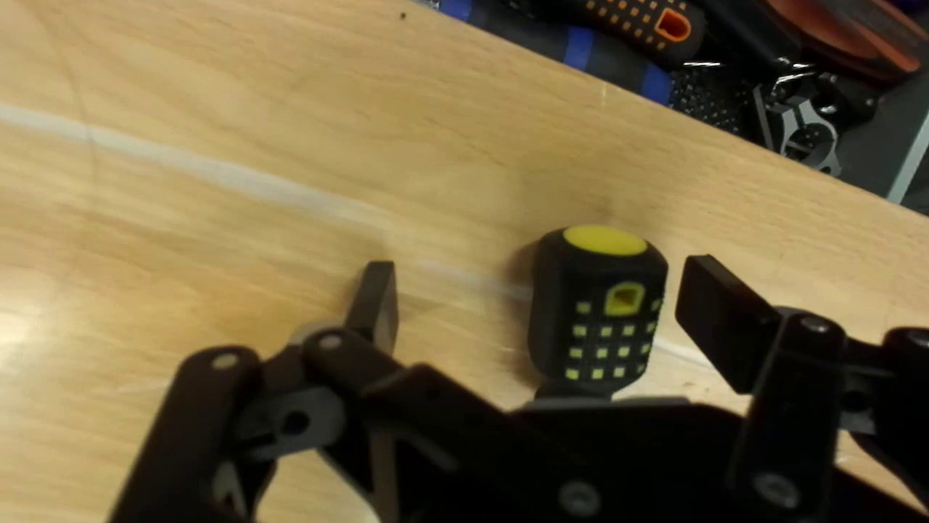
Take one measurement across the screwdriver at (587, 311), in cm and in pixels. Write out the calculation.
True size ≈ 3.8 cm
Edge pixels: (531, 307), (659, 317)
Size in pixels = √((659 − 531)² + (317 − 307)²) = 128 px
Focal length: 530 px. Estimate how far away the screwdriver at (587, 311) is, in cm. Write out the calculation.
Distance = focal length × true size ÷ size in pixels = 530 × 3.8 ÷ 128 = 15.7 cm
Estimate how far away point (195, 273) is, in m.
0.163
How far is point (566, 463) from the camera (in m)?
0.072
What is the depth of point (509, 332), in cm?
18.3
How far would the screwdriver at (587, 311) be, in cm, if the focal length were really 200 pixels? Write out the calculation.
Distance = focal length × true size ÷ size in pixels = 200 × 3.8 ÷ 128 = 5.9 cm
